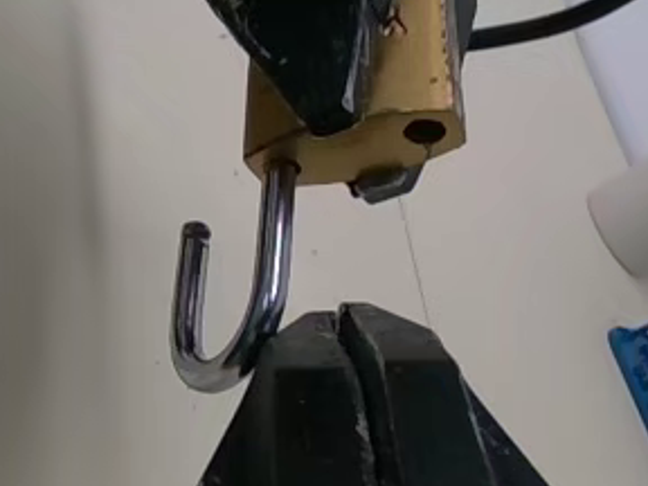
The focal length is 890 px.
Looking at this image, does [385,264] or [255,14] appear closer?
[255,14]

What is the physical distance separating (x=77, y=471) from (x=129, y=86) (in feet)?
0.511

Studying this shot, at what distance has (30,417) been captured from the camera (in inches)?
8.89

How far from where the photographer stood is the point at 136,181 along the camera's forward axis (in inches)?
12.06

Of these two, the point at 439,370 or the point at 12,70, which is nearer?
the point at 439,370

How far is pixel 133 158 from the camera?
1.022 ft

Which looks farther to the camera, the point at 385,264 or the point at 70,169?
the point at 385,264

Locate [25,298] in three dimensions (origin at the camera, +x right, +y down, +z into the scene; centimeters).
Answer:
(-8.4, 1.6, 24.4)

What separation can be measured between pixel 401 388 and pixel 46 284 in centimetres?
19.8

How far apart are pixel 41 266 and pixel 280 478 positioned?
205mm

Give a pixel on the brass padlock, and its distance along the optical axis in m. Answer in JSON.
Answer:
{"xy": [421, 55], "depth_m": 0.106}

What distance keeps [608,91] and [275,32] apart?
87.6cm

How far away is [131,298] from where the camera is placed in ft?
0.911

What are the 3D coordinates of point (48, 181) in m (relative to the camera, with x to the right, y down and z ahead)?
(-0.087, -0.020, 0.273)

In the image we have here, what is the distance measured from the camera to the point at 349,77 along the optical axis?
0.100m

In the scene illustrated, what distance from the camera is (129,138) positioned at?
1.032 feet

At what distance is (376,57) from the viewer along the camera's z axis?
106 mm

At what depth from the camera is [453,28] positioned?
114 millimetres
